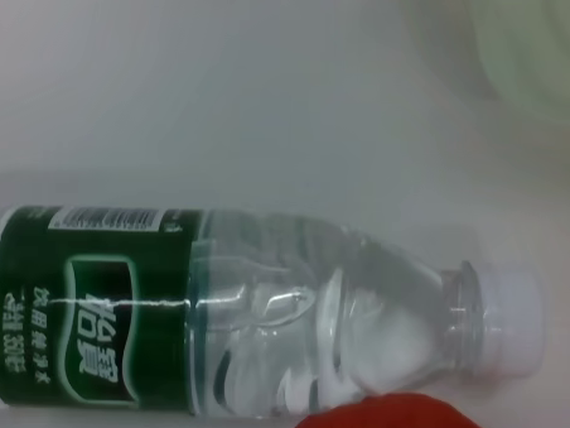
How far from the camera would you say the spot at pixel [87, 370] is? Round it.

It's roughly 20 centimetres from the lens.

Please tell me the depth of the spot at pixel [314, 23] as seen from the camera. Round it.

Maybe 30 centimetres.

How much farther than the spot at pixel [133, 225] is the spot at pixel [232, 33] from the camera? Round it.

Around 9 centimetres deeper.

